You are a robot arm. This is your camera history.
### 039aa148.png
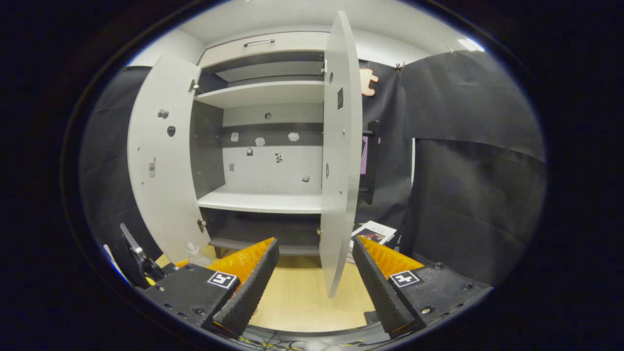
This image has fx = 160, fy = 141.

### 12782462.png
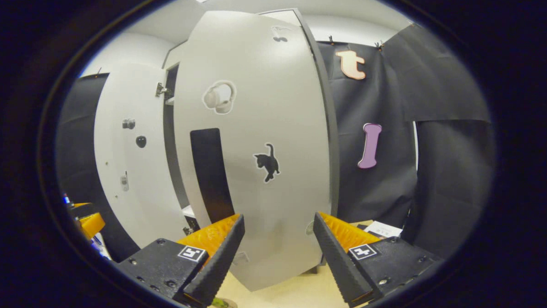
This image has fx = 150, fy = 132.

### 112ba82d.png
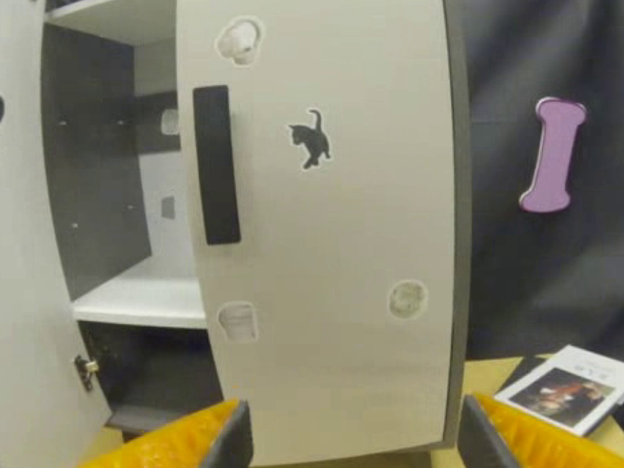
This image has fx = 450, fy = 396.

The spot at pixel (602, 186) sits 872mm from the camera.
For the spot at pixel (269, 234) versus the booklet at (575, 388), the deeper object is the booklet at (575, 388).
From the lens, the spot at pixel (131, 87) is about 692mm away.
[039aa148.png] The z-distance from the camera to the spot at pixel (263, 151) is 705mm.
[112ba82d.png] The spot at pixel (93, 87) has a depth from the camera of 575mm.
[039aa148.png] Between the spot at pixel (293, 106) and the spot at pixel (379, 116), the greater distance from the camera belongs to the spot at pixel (379, 116).
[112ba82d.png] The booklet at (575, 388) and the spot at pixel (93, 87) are 922mm apart.
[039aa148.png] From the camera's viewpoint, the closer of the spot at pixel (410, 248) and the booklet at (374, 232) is the booklet at (374, 232).
